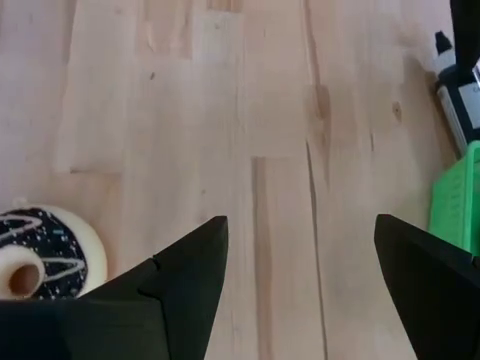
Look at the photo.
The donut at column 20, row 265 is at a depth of 174 millimeters.
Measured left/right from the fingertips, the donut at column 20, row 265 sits 151 millimeters to the left.
